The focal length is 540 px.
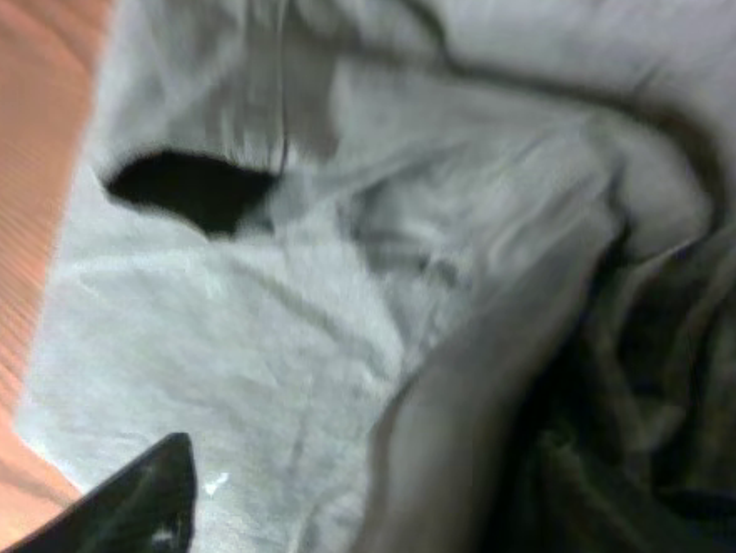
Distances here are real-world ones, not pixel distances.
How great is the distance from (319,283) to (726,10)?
0.166 m

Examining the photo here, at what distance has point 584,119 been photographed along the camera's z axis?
7.25 inches

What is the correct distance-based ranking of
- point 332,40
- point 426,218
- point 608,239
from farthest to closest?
point 332,40, point 426,218, point 608,239

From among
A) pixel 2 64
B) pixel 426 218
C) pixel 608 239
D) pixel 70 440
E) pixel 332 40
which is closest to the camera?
pixel 608 239

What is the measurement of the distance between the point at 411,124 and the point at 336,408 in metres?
0.114

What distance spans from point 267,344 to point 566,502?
0.164 meters

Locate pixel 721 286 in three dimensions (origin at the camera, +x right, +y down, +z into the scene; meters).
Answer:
(0.109, 0.003, 0.167)

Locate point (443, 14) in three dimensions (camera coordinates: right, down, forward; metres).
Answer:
(0.029, -0.100, 0.207)

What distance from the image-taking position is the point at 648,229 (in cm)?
17.4

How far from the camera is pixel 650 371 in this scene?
6.61 inches

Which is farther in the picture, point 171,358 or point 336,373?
point 171,358

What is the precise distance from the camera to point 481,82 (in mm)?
202

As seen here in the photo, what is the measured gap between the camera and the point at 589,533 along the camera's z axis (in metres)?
0.069

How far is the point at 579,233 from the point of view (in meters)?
0.176

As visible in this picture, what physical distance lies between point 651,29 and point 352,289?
0.137 m

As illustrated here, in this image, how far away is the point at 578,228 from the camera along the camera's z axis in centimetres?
17.7

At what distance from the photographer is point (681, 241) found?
17.1 cm

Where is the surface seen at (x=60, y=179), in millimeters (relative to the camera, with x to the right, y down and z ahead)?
(-157, -50, 274)

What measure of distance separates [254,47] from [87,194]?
11.1cm

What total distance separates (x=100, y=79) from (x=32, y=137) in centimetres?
5.7

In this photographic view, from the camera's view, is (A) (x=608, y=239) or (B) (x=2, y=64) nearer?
(A) (x=608, y=239)

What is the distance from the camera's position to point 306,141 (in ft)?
0.729

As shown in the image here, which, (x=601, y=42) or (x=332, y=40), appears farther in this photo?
(x=332, y=40)
